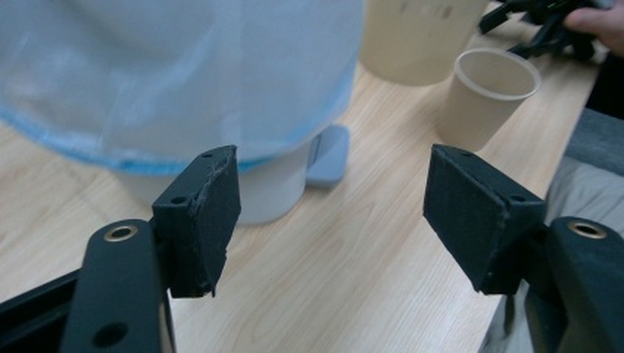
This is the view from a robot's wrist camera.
**I want the depth gap: how far behind the point at (142, 19) is the point at (582, 189)?**
It's 27.3 cm deeper.

**Depth estimate for the point at (378, 255), please.**
Looks like 27.3 cm.

**Where along the depth axis is the point at (479, 56), counting from the camera?**
The depth is 31.5 cm.

**Estimate how far from the lens the point at (321, 81) is.**
Looks like 18.0 cm.

**what's the real distance the point at (142, 19) to the point at (167, 168)**
They're about 8.3 cm apart.

